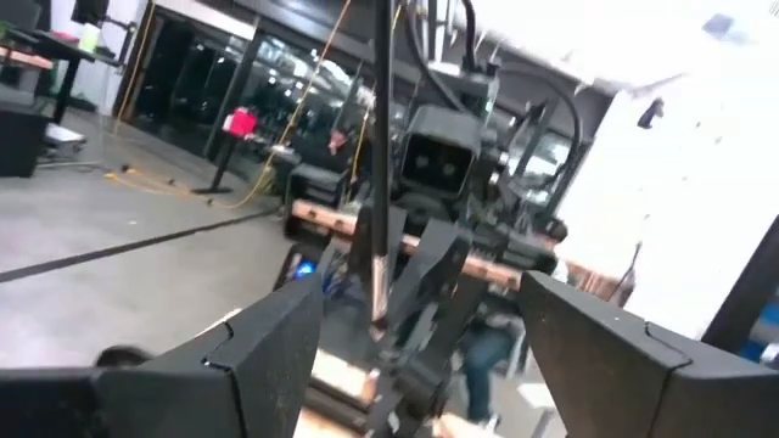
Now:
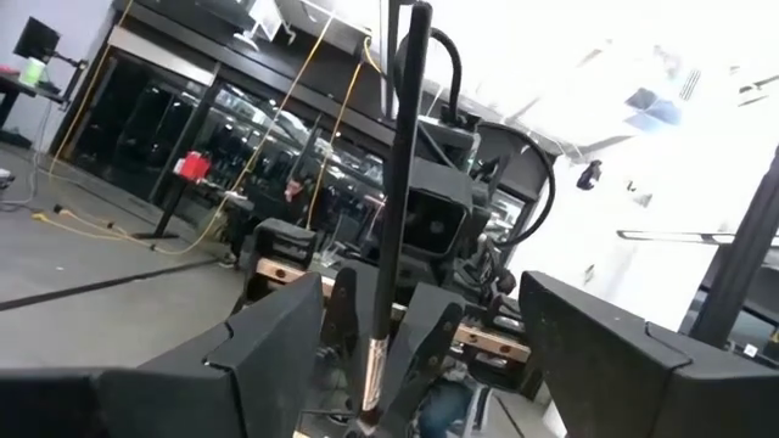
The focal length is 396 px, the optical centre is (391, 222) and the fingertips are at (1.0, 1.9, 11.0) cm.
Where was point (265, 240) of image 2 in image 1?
[299, 185]
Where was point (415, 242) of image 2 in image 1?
[432, 184]
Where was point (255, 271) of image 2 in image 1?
[290, 213]
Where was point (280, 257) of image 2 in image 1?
[312, 200]
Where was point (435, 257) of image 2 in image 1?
[449, 197]
